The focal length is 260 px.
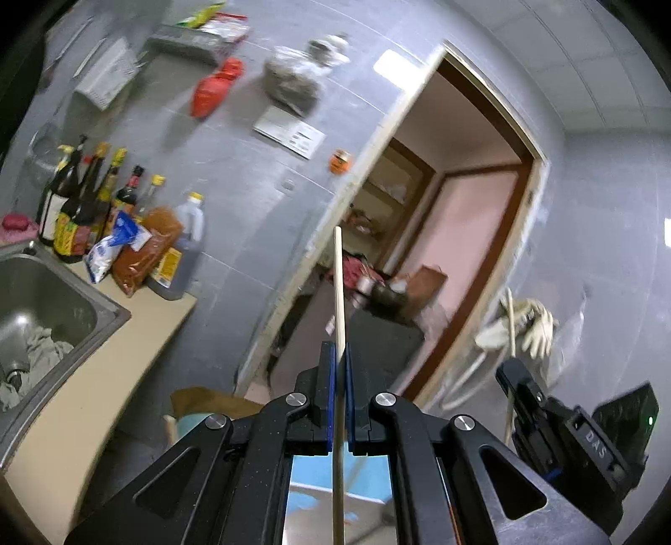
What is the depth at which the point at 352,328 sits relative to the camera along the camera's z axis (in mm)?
1171

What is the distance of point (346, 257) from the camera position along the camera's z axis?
1914 mm

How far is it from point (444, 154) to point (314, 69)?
6.283 feet

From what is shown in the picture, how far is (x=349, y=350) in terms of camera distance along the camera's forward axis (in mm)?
113

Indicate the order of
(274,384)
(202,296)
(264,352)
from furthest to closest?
(274,384), (264,352), (202,296)

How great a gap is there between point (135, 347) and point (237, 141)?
1.743 ft

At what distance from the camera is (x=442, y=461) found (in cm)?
6.2

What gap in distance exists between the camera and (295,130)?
0.580 metres

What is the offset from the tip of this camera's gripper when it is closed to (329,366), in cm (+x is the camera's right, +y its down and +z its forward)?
(-0.3, -0.1, -3.0)

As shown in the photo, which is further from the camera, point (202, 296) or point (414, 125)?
point (414, 125)

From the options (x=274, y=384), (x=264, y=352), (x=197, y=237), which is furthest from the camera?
(x=274, y=384)

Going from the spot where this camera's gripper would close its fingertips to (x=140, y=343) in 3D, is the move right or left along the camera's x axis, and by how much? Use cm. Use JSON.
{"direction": "left", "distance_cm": 33.6}

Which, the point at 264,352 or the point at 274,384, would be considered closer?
the point at 264,352

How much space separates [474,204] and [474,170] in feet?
1.166

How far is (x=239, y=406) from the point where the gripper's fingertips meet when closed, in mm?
305

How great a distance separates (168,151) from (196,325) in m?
0.490

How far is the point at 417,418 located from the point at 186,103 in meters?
0.799

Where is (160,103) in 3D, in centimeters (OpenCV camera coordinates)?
(-49.3, -50.1, 45.5)

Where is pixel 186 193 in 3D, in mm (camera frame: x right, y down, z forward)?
(-388, -231, 554)

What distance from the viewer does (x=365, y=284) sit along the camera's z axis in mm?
1545

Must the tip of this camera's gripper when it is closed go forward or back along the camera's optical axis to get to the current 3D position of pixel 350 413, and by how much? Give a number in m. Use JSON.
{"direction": "back", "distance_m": 0.054}

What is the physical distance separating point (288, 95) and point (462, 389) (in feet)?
3.976

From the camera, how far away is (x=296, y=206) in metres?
0.645

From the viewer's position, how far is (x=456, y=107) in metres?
1.345

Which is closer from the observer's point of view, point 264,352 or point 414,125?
point 264,352

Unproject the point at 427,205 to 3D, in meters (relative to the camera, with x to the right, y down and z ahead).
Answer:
(0.746, -0.644, 1.980)

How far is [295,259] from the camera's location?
68.2 cm
